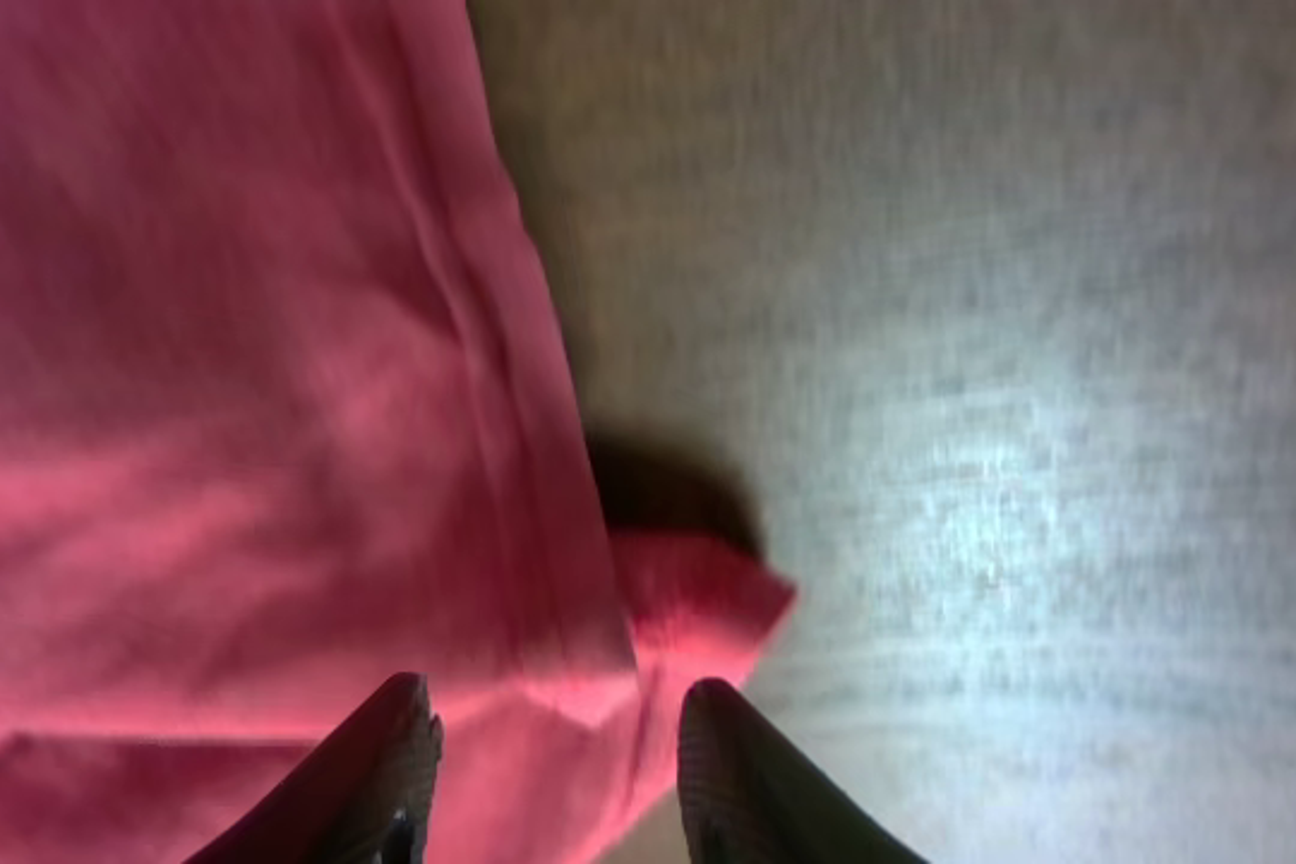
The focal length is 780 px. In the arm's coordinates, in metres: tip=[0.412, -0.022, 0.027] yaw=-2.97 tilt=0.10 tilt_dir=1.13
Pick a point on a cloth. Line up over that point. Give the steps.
Cloth: pixel (195, 490)
Where the gripper would land: (563, 588)
Offset right in the picture ≈ -0.053 m
Offset up in the picture ≈ 0.014 m
Picture right, in the arm's axes = (cos(yaw), sin(yaw)) = (cos(-2.97), sin(-2.97)) = (-0.985, -0.171)
Picture up, in the arm's axes = (-sin(yaw), cos(yaw)) = (0.171, -0.985)
Move = offset right · picture right + offset up · picture up = -0.053 · (-0.985, -0.171) + 0.014 · (0.171, -0.985) = (0.055, -0.005) m
Target = tip + move = (0.412, -0.022) + (0.055, -0.005) = (0.467, -0.027) m
Distance to move = √(0.055² + (-0.005)²) = 0.055 m
Lined up before the move (within 0.02 m)? 0.055 ≥ 0.02, so no
